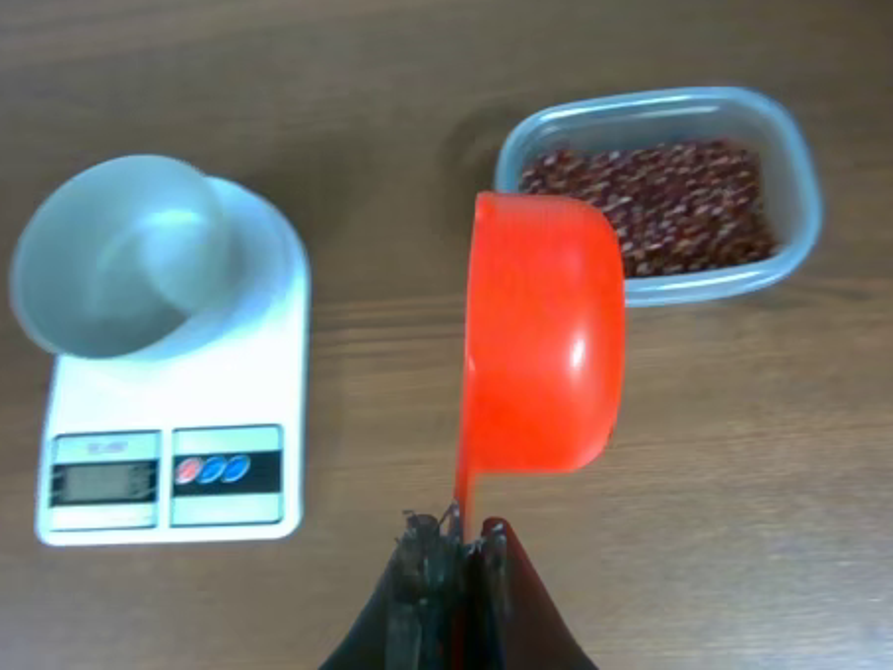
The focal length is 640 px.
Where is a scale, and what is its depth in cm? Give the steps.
Location: (174, 430)
Opposite edges: (57, 358), (304, 368)
Span in the image = sqrt((304 - 57)^2 + (368 - 358)^2) = 247 px
True span ≈ 15.6 cm
Depth = focal length * true span / span in the image = 640 * 15.6 / 247 = 40.4 cm
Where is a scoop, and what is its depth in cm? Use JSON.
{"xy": [543, 377], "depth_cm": 9.5}
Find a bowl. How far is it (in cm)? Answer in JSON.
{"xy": [625, 121], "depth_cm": 36.2}
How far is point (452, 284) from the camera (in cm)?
40.9
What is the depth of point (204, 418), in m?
0.372
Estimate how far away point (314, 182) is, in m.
0.445
